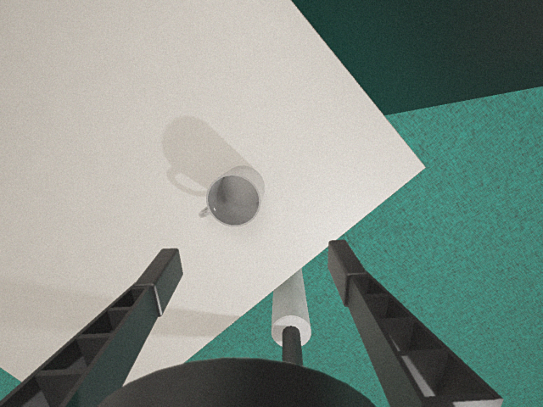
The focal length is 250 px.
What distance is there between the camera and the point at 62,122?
0.476 m

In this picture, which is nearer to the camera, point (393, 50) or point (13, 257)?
point (13, 257)

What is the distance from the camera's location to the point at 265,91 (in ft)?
1.473

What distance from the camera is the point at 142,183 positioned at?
0.503 metres

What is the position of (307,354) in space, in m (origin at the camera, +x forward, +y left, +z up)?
(1.684, -0.243, -1.022)

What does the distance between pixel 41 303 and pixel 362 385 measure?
76.37 inches

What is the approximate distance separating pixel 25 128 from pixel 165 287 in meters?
0.585

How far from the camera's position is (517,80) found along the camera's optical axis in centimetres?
44.3

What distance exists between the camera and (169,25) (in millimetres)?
426

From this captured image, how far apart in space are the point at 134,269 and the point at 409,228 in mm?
1392

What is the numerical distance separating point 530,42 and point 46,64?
806 mm

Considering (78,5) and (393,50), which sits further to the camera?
(393,50)

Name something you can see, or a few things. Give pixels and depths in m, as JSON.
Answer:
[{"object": "mug", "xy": [235, 197], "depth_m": 0.499}]

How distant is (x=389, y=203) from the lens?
1.387 meters

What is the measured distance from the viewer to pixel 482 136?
4.185 feet

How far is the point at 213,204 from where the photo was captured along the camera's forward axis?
0.423 m

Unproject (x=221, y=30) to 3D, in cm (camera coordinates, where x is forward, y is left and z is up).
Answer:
(42.6, 8.6, 29.6)

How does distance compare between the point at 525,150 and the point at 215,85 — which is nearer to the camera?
the point at 215,85
